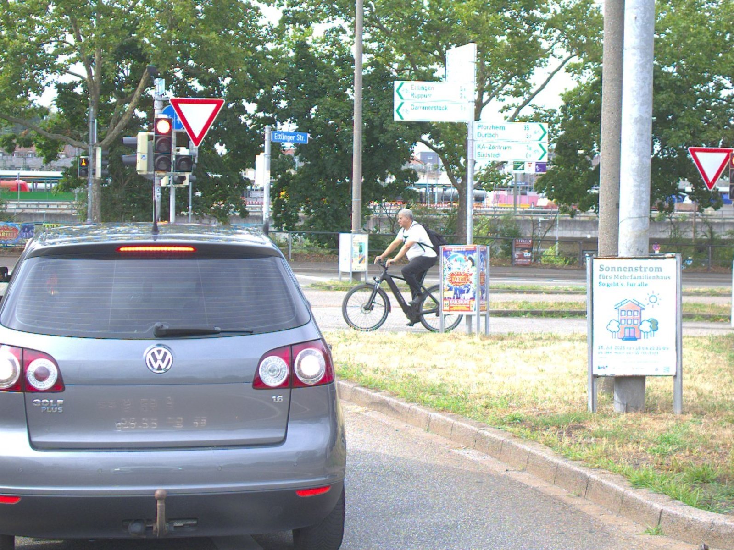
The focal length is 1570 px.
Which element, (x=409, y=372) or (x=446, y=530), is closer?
(x=446, y=530)

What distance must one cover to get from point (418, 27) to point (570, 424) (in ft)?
118

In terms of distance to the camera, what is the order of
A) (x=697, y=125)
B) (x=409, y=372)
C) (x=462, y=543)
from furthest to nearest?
(x=697, y=125), (x=409, y=372), (x=462, y=543)

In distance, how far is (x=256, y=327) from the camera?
26.6 ft

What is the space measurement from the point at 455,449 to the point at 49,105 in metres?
38.7

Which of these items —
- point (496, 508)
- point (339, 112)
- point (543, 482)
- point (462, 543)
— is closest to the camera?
point (462, 543)

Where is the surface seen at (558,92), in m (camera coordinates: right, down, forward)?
(6.03, -5.74, 49.75)

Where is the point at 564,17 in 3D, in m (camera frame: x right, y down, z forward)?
(6.39, -8.29, 50.94)

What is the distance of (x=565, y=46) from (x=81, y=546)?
46.0 m

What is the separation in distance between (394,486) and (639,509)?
168 centimetres

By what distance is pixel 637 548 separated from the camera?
765cm

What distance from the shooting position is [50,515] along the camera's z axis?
21.5ft

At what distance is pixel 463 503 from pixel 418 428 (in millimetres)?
3392

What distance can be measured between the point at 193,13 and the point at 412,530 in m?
35.2

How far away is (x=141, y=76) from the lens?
47.6 m

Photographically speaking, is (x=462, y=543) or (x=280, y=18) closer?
(x=462, y=543)

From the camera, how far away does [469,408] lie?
11891 mm

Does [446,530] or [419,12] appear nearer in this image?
[446,530]

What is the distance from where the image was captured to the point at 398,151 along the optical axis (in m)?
47.8

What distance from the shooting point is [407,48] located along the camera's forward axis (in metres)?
50.1

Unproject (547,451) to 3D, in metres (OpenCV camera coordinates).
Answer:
(1.14, 1.11, 9.97)

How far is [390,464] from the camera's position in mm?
10261

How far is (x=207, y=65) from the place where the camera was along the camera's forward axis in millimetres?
47988
